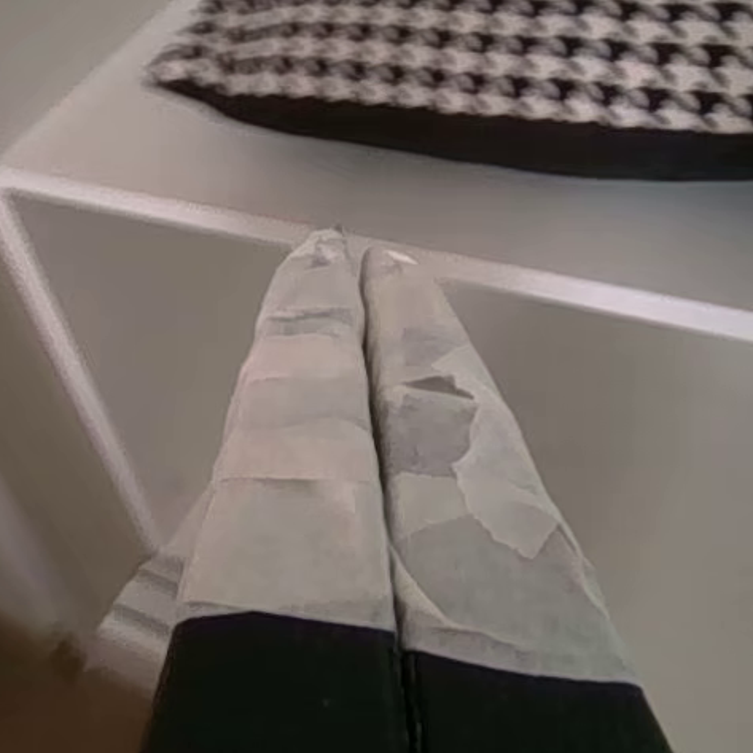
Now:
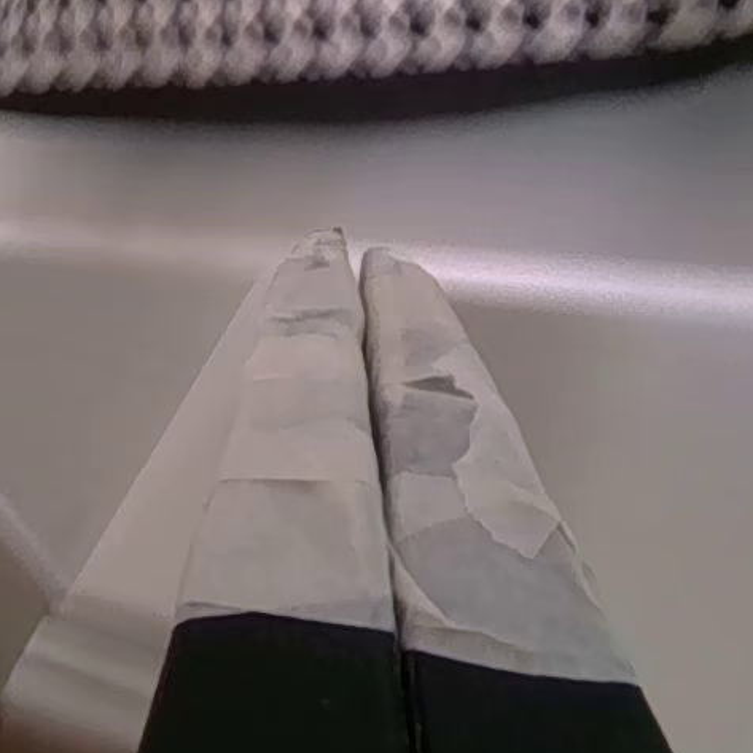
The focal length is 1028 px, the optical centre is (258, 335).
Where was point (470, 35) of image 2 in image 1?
[696, 118]
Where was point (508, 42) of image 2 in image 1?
[730, 128]
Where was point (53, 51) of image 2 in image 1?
[310, 74]
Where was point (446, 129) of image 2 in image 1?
[636, 186]
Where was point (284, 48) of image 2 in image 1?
[525, 103]
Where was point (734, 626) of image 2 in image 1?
out of view
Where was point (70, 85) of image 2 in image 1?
[321, 104]
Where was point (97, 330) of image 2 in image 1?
[219, 314]
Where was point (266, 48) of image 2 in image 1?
[510, 101]
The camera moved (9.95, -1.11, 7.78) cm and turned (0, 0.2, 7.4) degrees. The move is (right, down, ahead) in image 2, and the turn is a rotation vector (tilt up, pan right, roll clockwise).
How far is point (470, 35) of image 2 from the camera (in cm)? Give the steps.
Same point in image 1: (696, 118)
Lens distortion: small
With the camera's turn undone = (696, 118) rotated by (0, -0.2, -7.4) degrees = (660, 64)
Disparity in x = 660 - 470 = 190 px
Pixels from centre = 660 - 258 = 402 px
Depth = (focal length * move right - pixels from centre * move ahead) / disparity = (1028 * 9.95 - 402 * 7.78) / 190 = (10228.6 - 3127.56) / 190 = 7101.04 / 190 = 37.4 cm
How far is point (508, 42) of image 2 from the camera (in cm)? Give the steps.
Same point in image 1: (730, 128)
Lens distortion: small
With the camera's turn undone = (730, 128) rotated by (0, -0.2, -7.4) degrees = (695, 70)
Disparity in x = 695 - 508 = 187 px
Pixels from centre = 695 - 258 = 437 px
Depth = (focal length * move right - pixels from centre * move ahead) / disparity = (1028 * 9.95 - 437 * 7.78) / 187 = (10228.6 - 3399.86) / 187 = 6828.74 / 187 = 36.5 cm
